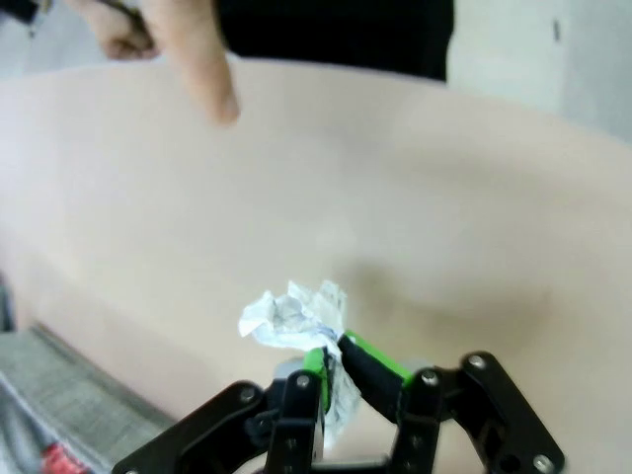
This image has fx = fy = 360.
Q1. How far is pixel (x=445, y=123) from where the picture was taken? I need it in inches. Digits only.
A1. 6.9

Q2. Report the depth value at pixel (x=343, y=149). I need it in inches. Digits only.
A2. 7.7

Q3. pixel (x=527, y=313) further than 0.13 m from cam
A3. yes

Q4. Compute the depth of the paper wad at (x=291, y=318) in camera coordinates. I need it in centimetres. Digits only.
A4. 13.8

